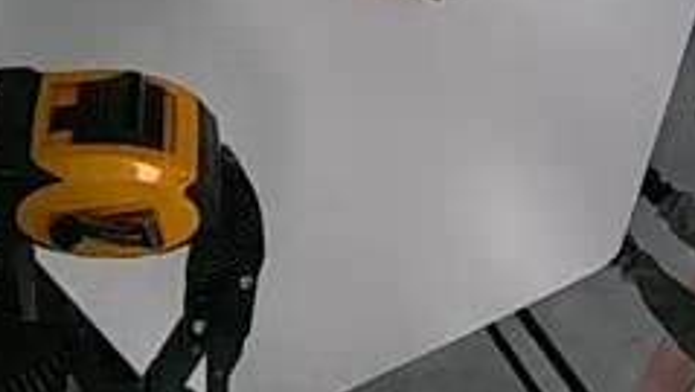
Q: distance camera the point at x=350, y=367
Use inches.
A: It's roughly 31.1 in from the lens.
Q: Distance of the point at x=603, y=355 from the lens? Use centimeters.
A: Looks like 387.8 cm.
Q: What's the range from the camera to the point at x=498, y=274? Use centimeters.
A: It's about 78.0 cm away.
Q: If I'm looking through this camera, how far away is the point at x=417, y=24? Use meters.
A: I'd estimate 0.445 m.
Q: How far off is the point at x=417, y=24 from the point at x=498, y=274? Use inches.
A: ~16.5 in
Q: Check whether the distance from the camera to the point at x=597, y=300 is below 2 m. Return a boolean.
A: false
